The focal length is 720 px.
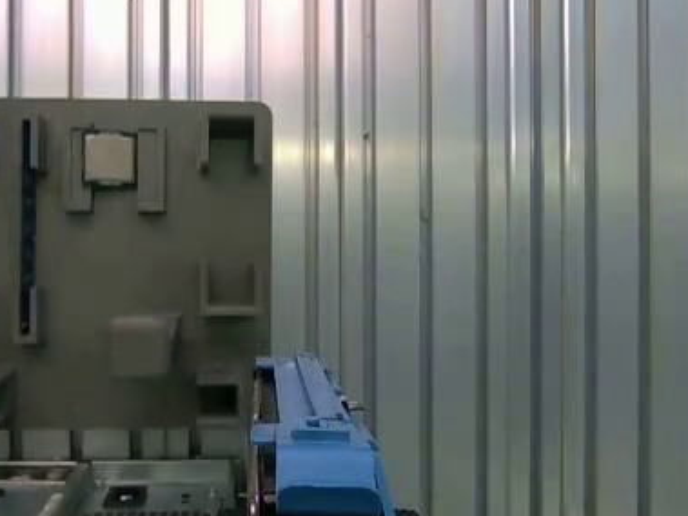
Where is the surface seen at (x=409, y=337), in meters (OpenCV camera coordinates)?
(0.044, 0.055, 0.506)

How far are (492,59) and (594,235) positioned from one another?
144 millimetres

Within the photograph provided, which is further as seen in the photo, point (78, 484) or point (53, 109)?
point (53, 109)

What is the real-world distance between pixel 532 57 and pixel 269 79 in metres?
0.19

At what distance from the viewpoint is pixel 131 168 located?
459mm

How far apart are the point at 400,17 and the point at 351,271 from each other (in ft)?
0.59

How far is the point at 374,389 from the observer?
502 millimetres

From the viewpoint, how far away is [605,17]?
53.4cm

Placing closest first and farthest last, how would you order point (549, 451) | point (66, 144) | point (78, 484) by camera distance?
point (78, 484), point (66, 144), point (549, 451)

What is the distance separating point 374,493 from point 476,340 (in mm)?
402

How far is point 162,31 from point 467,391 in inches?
12.75

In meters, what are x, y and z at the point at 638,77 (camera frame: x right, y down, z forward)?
(0.209, -0.129, 0.539)

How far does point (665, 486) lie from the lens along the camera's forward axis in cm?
53.8

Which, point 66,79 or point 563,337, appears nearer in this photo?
point 66,79

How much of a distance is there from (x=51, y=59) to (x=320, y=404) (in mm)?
394

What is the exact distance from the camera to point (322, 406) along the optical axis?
0.529ft

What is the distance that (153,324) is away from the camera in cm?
33.3

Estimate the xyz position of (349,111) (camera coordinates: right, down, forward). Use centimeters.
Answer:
(0.3, -10.1, 50.0)

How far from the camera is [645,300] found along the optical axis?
21.10 inches

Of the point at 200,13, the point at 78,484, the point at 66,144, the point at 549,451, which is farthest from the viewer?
the point at 549,451

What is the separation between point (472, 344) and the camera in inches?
20.21

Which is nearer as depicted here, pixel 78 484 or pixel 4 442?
pixel 78 484

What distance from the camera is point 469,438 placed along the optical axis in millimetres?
512
